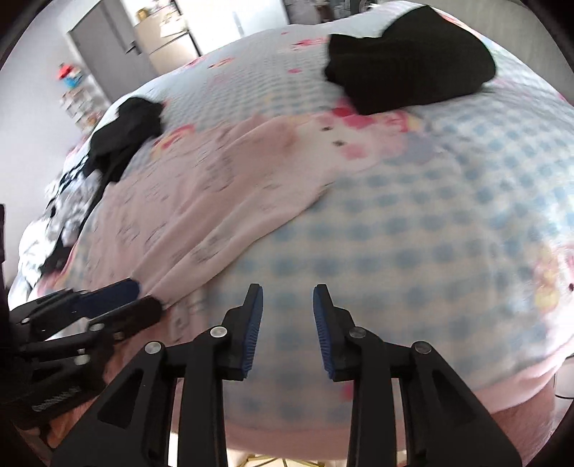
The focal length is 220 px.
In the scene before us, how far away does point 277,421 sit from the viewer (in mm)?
113

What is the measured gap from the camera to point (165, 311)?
0.17m

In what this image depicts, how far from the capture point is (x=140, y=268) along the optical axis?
20.2 centimetres

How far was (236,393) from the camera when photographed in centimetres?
13.0

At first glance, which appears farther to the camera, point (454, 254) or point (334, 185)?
point (334, 185)

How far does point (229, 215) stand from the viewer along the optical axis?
21.3 centimetres

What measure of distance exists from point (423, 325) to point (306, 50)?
752 mm

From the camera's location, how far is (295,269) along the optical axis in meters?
0.17

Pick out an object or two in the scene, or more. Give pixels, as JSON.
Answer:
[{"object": "grey cupboards", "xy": [107, 40]}]

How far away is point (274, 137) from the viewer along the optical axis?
0.26m

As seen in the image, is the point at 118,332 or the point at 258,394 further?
the point at 258,394

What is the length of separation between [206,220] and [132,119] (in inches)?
18.31

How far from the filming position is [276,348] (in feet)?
0.46

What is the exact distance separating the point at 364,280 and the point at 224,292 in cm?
11.0

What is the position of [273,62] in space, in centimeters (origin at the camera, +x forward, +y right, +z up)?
(50.0, -3.6, 49.8)

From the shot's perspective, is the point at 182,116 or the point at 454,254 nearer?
the point at 454,254

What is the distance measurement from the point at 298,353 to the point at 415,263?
0.11m

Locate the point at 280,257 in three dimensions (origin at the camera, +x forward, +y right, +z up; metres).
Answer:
(0.175, -0.004, -0.019)
